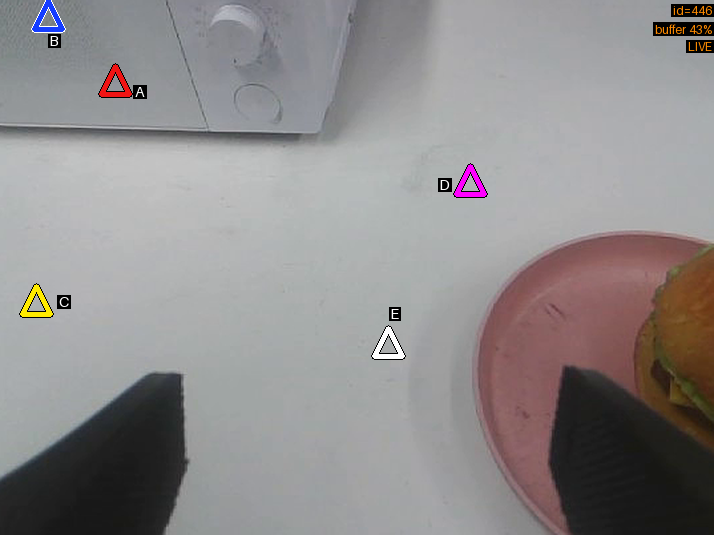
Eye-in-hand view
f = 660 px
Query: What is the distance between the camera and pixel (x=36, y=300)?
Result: ~46.3 cm
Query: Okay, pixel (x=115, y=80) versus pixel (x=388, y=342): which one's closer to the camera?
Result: Pixel (x=388, y=342)
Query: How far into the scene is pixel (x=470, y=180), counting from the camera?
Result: ~50.1 cm
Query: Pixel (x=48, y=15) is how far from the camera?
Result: ~47.3 cm
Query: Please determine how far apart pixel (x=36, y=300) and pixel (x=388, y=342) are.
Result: ~24.5 cm
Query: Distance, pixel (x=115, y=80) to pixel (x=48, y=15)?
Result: ~6.1 cm
